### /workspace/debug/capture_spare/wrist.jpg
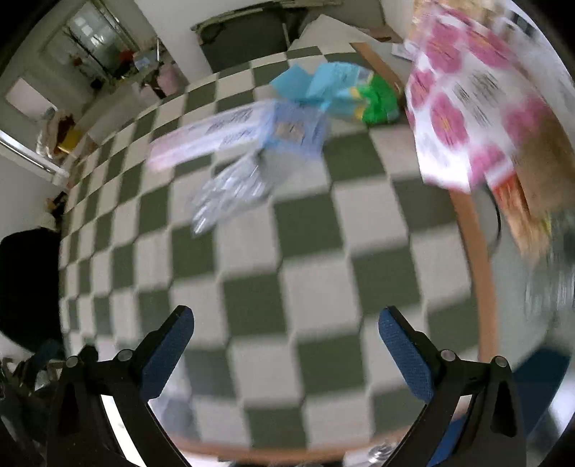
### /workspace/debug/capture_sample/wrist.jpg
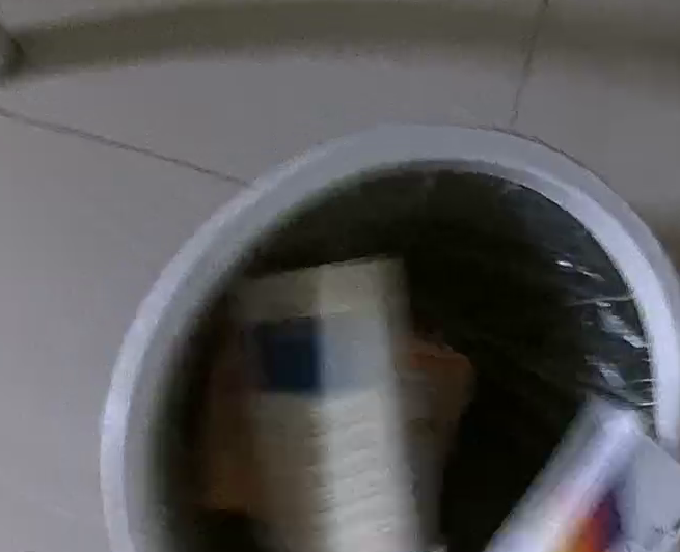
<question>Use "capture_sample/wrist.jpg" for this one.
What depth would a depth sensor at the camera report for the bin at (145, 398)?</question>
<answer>Its depth is about 213 mm.</answer>
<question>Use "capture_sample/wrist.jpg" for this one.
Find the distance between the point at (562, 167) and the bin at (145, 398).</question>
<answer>Just about 183 mm.</answer>
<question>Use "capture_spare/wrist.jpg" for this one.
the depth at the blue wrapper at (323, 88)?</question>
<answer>I'd estimate 258 mm.</answer>
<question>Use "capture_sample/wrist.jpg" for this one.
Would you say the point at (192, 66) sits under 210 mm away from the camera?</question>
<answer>No</answer>
